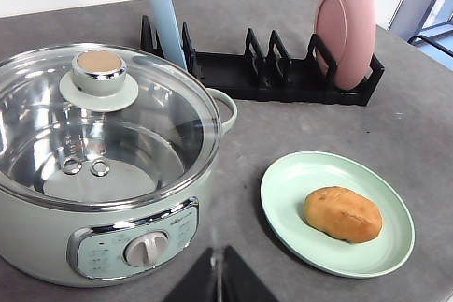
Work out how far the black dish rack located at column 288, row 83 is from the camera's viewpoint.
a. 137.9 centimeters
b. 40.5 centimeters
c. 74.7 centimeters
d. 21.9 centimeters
c

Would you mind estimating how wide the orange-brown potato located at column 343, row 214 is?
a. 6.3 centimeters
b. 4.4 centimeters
a

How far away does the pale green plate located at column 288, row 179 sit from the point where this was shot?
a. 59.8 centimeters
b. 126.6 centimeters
a

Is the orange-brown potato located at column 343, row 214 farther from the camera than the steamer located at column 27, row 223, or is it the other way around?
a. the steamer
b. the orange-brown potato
b

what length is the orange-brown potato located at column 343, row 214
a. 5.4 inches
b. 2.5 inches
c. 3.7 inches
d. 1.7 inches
c

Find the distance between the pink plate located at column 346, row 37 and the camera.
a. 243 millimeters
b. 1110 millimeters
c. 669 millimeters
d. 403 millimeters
c

